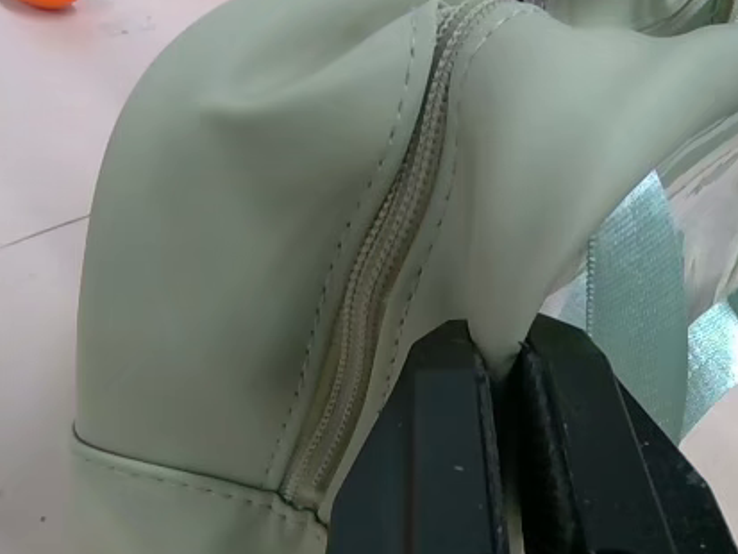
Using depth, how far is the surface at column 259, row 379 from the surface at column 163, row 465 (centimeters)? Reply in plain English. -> It comes to 2.7 centimeters.
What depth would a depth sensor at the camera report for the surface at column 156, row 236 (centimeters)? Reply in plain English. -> 12.0 centimeters or so.
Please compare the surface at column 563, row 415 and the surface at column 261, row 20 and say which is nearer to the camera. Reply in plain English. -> It looks like the surface at column 563, row 415 is nearer.
